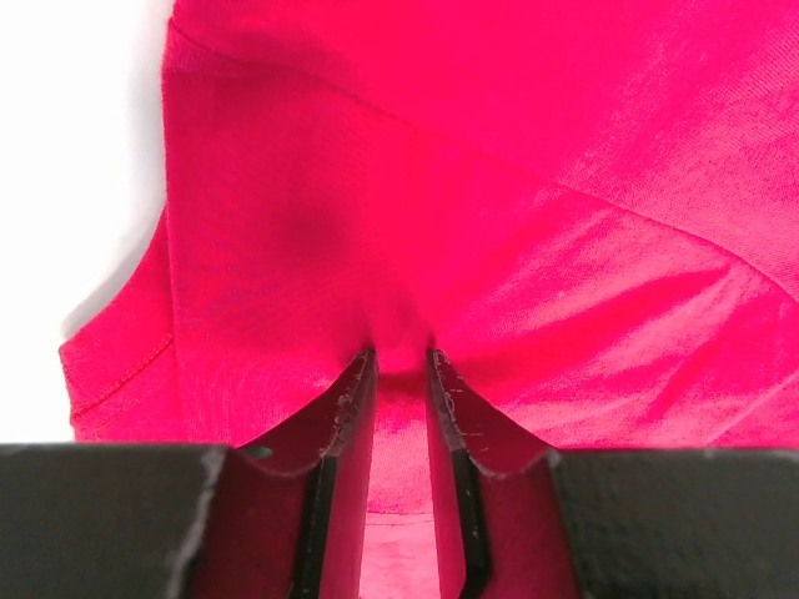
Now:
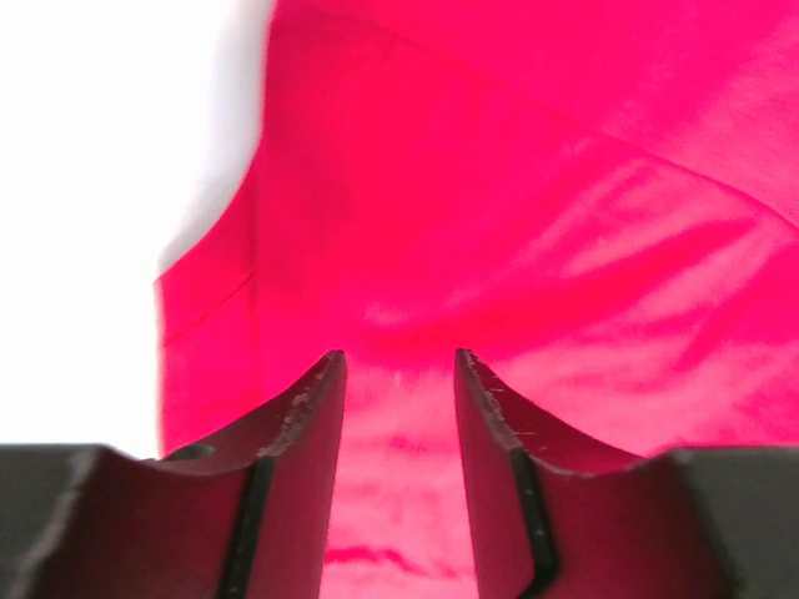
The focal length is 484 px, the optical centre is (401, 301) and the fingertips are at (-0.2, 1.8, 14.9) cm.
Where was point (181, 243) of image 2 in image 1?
[89, 308]
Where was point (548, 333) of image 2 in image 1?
[505, 390]
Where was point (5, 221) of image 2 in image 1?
out of view
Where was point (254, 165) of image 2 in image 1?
[165, 222]
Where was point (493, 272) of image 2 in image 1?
[445, 330]
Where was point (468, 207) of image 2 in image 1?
[417, 264]
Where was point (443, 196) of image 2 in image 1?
[389, 253]
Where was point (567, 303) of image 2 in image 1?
[525, 359]
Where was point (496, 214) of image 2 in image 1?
[447, 270]
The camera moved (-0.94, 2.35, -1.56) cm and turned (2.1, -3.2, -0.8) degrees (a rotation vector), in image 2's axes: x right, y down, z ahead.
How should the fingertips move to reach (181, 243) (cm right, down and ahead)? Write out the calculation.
Match in image 1: (89, 308)
Lens distortion: small
With the camera's turn undone = (89, 308) rotated by (-2.1, 3.2, 0.8) degrees = (125, 321)
Shift in y = 321 - 243 = 78 px
Pixels from centre = 321 - 301 = 20 px
Depth = (focal length × move down - pixels from centre × move ahead) / shift = (484 × 2.35 - 20 × (-1.56)) / 78 = (1137.4 - (-31.2)) / 78 = 1168.6 / 78 = 15.0 cm
Right of the camera = (x - centre x) × depth / focal length = (181 - 401) × 15.0 / 484 = -6.8 cm
Down from the camera = (y - centre y) × depth / focal length = (243 - 301) × 15.0 / 484 = -1.8 cm
Offset = (right, down, depth) - fingertips = (-6.8, -1.8, 15.0) - (-0.2, 1.8, 14.9) = (-6.6, -3.6, 0.1) cm
Between the fingers? no
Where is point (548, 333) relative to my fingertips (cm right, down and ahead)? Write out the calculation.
Match in image 1: (505, 390)
Lens distortion: small
With the camera's turn undone = (505, 390) rotated by (-2.1, 3.2, 0.8) degrees = (533, 412)
Shift in y = 412 - 333 = 79 px
Pixels from centre = 412 - 301 = 111 px
Depth = (focal length × move down - pixels from centre × move ahead) / shift = (484 × 2.35 - 111 × (-1.56)) / 79 = (1137.4 - (-173.16)) / 79 = 1310.56 / 79 = 16.6 cm
Right of the camera = (x - centre x) × depth / focal length = (548 - 401) × 16.6 / 484 = 5.0 cm
Down from the camera = (y - centre y) × depth / focal length = (333 - 301) × 16.6 / 484 = 1.1 cm
Offset = (right, down, depth) - fingertips = (5.0, 1.1, 16.6) - (-0.2, 1.8, 14.9) = (5.2, -0.7, 1.7) cm
Between the fingers? no
